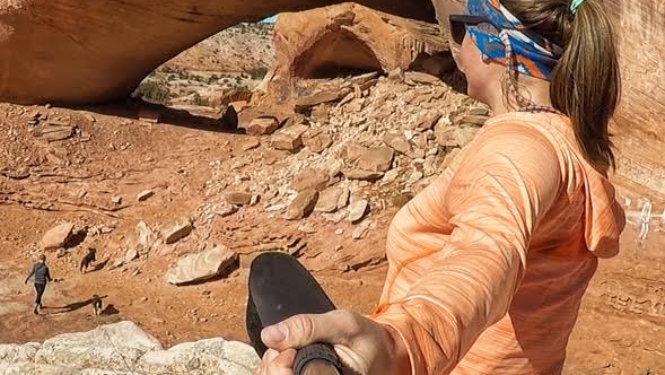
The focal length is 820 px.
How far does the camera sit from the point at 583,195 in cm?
161

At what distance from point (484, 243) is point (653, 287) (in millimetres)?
6950

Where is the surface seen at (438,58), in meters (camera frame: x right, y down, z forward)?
(1.43, -1.77, 11.27)

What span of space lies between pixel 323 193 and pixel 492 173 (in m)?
8.53

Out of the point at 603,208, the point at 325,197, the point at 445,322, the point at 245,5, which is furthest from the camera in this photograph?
the point at 245,5

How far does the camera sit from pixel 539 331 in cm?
182

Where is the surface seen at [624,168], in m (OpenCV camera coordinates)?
(2.67, -0.18, 7.77)

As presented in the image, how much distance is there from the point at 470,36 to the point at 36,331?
25.4 ft

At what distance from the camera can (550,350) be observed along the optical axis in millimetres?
1879

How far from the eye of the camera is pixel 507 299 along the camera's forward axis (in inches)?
48.7

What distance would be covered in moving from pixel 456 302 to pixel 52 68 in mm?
12322

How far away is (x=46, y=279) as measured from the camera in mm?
8858

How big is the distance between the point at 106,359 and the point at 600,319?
5675 millimetres

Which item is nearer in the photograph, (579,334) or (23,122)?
(579,334)

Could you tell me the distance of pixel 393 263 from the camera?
184 cm

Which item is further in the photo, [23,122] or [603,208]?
[23,122]

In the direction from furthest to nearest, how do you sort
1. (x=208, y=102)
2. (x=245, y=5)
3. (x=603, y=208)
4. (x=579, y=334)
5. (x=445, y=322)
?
(x=208, y=102) → (x=245, y=5) → (x=579, y=334) → (x=603, y=208) → (x=445, y=322)

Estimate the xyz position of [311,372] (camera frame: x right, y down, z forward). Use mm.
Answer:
(-23, 188, 844)

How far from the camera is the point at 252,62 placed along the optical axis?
3625 centimetres

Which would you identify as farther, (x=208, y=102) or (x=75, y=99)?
(x=208, y=102)

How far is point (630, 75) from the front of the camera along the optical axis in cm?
730

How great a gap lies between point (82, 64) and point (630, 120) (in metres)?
8.41

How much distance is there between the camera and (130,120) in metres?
13.3
